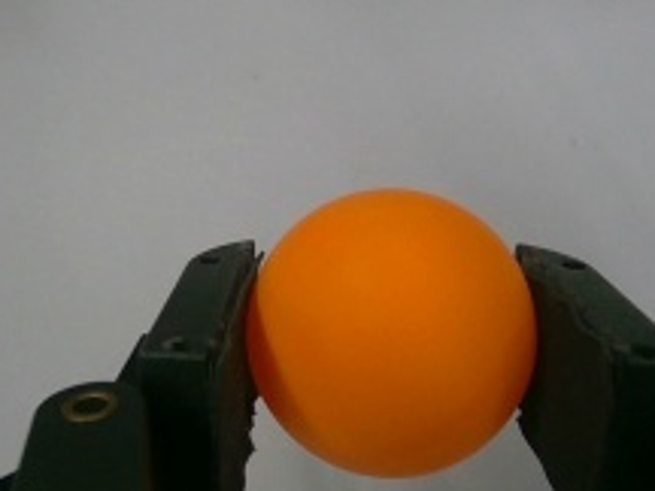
Prompt: At which pixel can you see an orange ball, and how far away, in cm? Answer 'not visible' if you can't see it.
Response: (392, 334), 7 cm

Prompt: Camera-to-surface at (292, 395) range?
Response: about 8 cm

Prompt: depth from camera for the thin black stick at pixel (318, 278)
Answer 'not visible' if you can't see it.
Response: not visible

